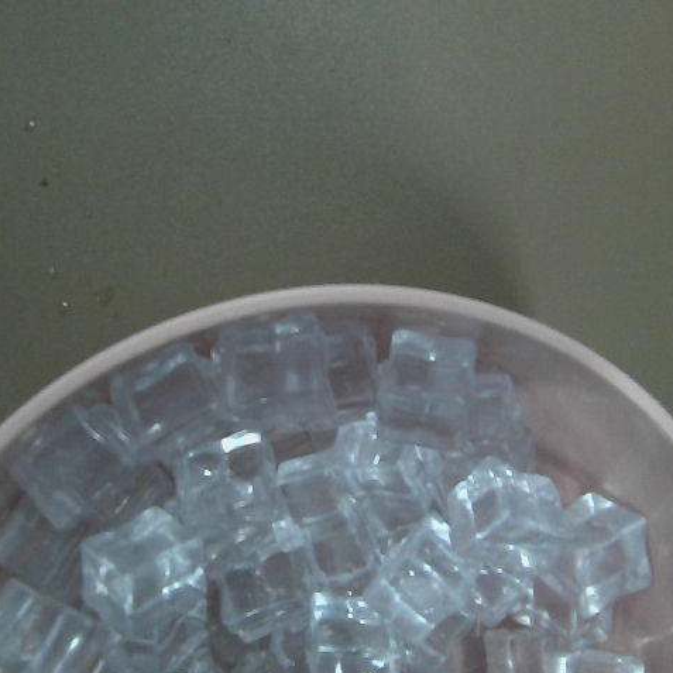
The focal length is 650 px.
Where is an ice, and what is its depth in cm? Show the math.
Pixel: (144, 574)
Endpoints: (99, 612), (190, 530)
Size in pixels = √((190 - 99)² + (612 - 530)²) = 122 px
Actual size ≈ 3.1 cm
Distance from the camera = focal length · actual size / size in pixels = 650 · 3.1 / 122 = 16.5 cm
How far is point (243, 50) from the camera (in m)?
0.21
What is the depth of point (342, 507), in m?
0.18
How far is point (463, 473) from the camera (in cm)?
17.5
